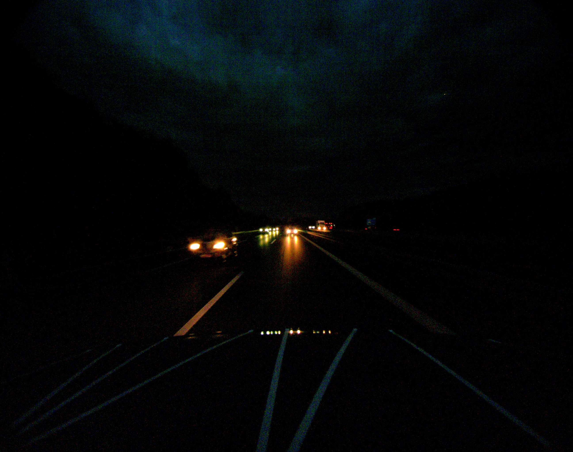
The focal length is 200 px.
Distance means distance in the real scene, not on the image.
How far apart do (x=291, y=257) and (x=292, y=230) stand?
2921 centimetres

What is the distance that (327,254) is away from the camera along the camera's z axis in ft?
37.4

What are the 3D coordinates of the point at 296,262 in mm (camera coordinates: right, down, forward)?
(400, 1568, 9149)

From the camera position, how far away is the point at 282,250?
13.7 metres

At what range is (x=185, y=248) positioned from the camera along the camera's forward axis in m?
17.1

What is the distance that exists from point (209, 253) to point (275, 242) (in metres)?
12.9

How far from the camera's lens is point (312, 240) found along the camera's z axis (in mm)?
21640

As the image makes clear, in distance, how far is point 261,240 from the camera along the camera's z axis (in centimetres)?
2519

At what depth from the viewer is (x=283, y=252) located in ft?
41.5

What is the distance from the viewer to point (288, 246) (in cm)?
1590

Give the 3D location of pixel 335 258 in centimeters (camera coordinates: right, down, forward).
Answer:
(233, 150, 979)

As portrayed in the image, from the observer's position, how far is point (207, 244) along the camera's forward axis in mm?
8883

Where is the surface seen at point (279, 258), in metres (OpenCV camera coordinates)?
(-0.42, 1.56, 10.42)

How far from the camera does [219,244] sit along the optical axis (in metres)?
8.81
